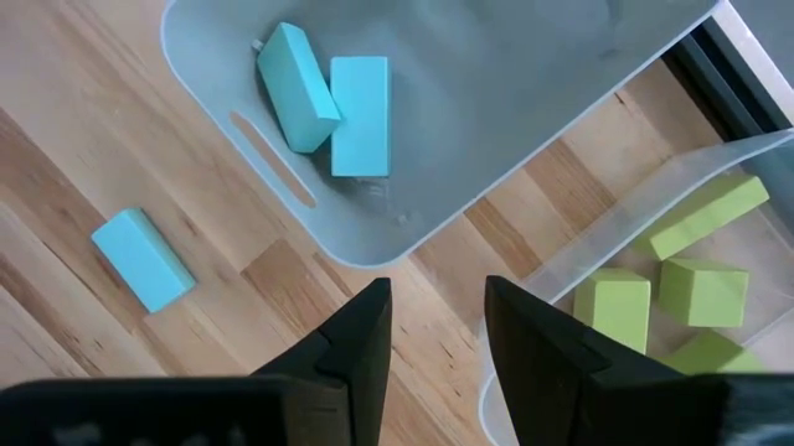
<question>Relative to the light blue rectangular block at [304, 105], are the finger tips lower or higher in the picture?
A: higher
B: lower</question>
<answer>B</answer>
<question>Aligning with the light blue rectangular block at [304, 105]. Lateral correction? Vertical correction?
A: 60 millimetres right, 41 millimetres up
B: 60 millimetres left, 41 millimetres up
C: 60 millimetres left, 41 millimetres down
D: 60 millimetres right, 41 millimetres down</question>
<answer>B</answer>
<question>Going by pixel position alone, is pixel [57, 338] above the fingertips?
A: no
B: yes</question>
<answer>A</answer>
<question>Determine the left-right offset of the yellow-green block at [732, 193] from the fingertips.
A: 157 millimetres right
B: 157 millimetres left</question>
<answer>A</answer>
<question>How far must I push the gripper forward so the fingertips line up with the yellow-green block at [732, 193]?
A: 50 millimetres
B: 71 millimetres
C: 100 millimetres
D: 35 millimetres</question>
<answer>C</answer>
